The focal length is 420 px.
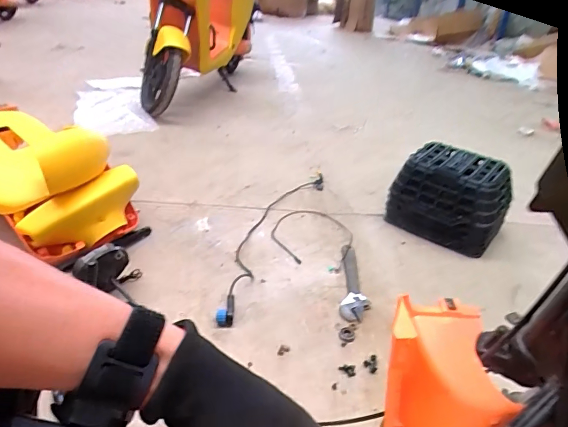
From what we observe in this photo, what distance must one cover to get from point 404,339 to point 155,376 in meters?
0.214

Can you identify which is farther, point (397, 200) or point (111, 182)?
point (397, 200)

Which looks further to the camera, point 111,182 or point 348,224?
point 348,224

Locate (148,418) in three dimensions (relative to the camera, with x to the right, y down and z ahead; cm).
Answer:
(-8.1, 12.3, 25.3)

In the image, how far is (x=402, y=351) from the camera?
1.205 ft

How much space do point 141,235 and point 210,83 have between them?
1728 mm

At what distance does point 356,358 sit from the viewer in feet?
2.798

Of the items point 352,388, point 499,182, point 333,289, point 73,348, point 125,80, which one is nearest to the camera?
point 73,348

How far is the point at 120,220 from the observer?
107.5cm

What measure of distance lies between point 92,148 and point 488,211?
1085 millimetres

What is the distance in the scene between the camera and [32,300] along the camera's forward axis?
0.224 meters

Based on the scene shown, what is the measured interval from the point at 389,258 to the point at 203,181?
2.381 ft

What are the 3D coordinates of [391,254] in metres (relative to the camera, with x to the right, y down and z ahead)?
(0.303, 0.114, 1.178)

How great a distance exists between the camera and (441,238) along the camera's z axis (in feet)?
3.995

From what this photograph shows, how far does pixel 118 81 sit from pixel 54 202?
1626 millimetres

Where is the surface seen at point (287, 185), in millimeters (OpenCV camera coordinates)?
(12, -98, 1487)

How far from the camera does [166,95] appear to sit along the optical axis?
1.914 meters

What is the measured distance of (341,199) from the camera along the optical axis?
56.42 inches

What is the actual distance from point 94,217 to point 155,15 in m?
1.433

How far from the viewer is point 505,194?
119.6cm

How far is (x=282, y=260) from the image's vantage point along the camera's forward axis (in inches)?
44.00

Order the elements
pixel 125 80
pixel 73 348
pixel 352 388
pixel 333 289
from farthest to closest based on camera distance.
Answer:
1. pixel 125 80
2. pixel 333 289
3. pixel 352 388
4. pixel 73 348

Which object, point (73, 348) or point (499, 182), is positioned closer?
point (73, 348)
